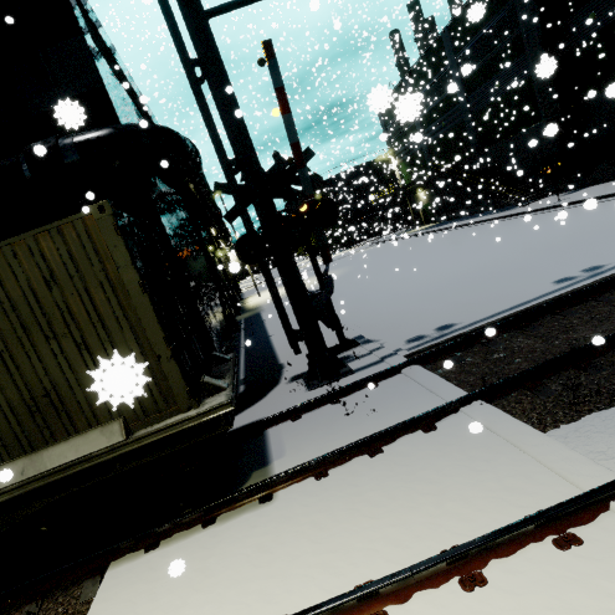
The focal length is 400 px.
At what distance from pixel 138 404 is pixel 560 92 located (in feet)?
103

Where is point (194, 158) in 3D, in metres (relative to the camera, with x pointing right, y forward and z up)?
(-2.68, 9.42, 3.47)

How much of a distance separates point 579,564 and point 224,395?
12.3 ft

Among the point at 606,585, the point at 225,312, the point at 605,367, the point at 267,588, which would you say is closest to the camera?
the point at 606,585

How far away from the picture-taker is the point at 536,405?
5249 millimetres

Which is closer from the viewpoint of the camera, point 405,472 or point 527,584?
point 527,584

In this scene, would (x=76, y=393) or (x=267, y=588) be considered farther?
(x=76, y=393)

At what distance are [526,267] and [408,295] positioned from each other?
13.1 ft

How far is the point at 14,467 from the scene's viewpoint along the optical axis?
4481 millimetres

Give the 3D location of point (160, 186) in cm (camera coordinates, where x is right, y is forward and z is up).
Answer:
(-487, 1312, 393)

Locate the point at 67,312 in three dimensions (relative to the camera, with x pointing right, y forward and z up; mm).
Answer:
(-2821, 4514, -69)

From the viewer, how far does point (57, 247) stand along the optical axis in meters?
4.44

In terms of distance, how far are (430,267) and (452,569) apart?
17.8 metres

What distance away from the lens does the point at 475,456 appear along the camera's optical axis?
4473mm

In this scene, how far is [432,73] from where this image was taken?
3769 centimetres

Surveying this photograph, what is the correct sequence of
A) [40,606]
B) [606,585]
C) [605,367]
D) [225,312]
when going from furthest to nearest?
[225,312] → [605,367] → [40,606] → [606,585]

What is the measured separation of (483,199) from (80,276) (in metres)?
38.4

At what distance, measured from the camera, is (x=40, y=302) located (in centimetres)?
447

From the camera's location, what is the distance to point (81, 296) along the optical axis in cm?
452

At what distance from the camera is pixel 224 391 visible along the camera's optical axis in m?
5.12

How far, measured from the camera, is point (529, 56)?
2570 cm

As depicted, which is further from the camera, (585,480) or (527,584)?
(585,480)

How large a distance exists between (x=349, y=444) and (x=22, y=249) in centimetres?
465
